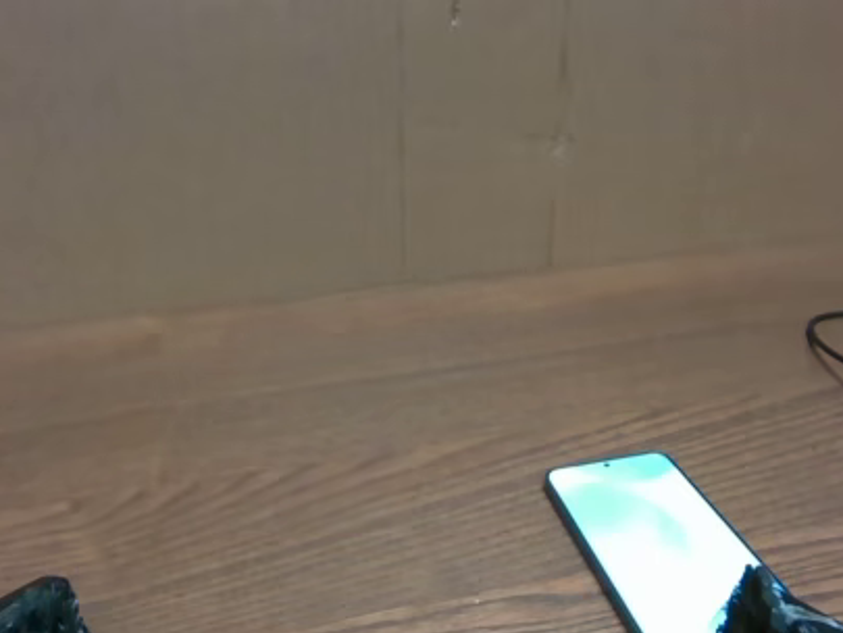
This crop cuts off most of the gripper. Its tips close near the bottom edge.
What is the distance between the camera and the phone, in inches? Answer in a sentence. From the look of it, the phone is 12.6 inches from the camera.
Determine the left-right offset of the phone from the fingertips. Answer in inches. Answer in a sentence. Compared with the fingertips, the phone sits off to the side by 4.8 inches to the right.
